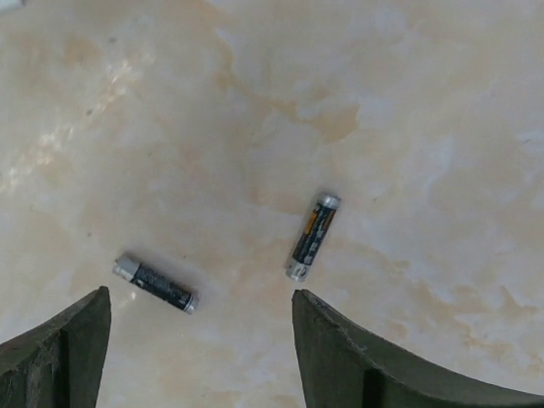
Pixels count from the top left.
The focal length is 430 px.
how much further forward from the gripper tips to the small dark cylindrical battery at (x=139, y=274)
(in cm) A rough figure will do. The small dark cylindrical battery at (x=139, y=274): 4 cm.
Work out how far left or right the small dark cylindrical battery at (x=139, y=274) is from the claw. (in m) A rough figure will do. I'd say 0.03 m to the left.
